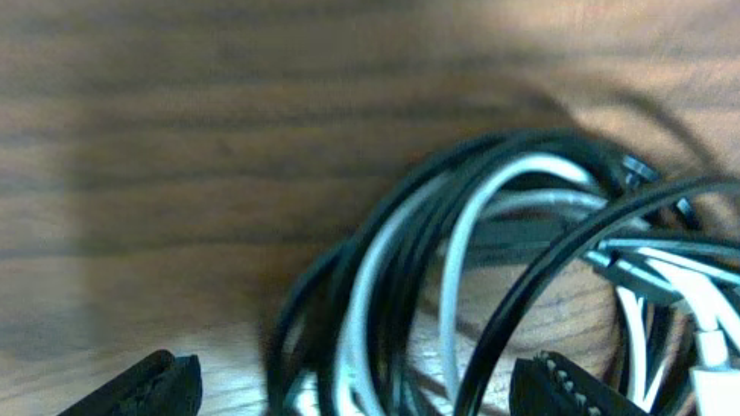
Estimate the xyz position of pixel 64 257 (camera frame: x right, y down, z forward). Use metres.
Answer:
(-0.069, 0.011, 0.110)

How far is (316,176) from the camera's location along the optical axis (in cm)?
11.8

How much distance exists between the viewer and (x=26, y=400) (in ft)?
0.363

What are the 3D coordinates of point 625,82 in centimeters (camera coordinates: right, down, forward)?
(6.7, -3.3, 13.1)

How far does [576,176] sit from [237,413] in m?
0.099

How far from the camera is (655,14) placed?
5.15 inches

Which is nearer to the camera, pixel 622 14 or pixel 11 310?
pixel 11 310

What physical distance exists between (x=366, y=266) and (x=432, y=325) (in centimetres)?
2.8

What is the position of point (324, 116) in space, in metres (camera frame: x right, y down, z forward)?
(-0.011, -0.022, 0.118)

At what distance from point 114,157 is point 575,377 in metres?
0.105

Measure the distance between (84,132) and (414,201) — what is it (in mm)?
76

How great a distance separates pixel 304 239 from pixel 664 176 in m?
0.097

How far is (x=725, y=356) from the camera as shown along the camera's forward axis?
0.348 feet

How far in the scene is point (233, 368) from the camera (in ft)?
0.387

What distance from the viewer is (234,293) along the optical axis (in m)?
0.117

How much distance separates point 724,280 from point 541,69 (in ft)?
0.214

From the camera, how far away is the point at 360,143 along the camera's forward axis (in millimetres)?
120

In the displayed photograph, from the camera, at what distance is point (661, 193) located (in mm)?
114

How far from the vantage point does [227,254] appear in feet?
0.381
